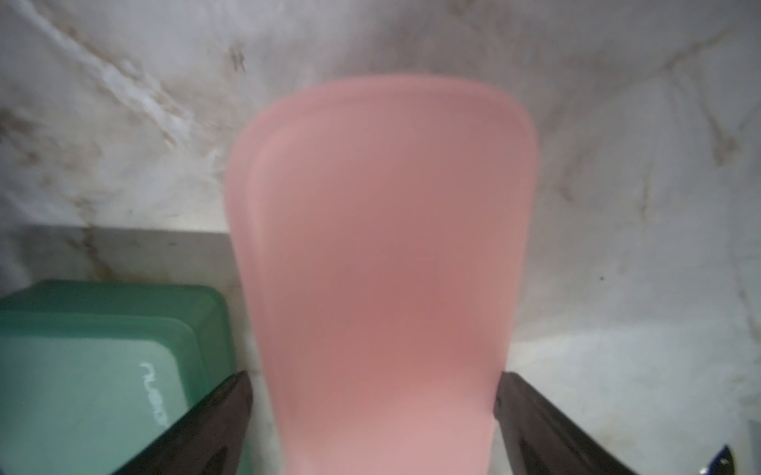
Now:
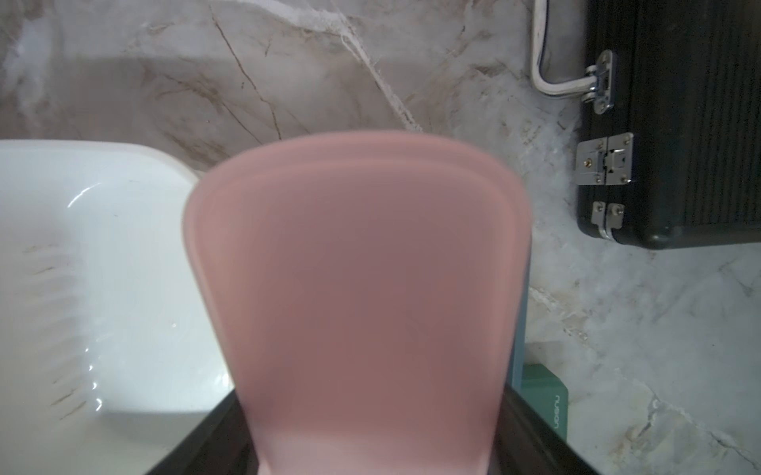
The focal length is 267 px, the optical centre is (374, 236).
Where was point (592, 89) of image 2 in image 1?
out of view
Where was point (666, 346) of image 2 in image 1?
[493, 270]
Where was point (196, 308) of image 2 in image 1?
out of view
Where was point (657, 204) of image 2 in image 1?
out of view
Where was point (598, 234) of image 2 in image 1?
out of view
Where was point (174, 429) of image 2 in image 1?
out of view
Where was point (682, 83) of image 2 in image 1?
out of view
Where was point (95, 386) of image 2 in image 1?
out of view
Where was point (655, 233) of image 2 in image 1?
out of view
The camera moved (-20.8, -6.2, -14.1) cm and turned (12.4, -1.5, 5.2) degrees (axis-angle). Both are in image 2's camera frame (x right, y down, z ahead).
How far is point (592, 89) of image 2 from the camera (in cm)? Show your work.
Match in image 1: out of view, so can't triangulate
Depth ~ 17.2 cm
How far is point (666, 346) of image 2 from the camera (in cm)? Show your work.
Match in image 1: (493, 270)
Lens distortion: small
With the camera's turn undone = (493, 270) rotated by (-12.4, 1.5, -5.2) degrees = (513, 320)
Disparity in x = 513 - 666 = -153 px
Pixels from centre = 513 - 374 = 139 px
Depth = (focal length * move right - pixels from centre * move ahead) / disparity = (267 * (-20.8) - 139 * (-14.1)) / (-153) = (-5553.6 - (-1959.9)) / (-153) = -3593.7 / (-153) = 23.5 cm
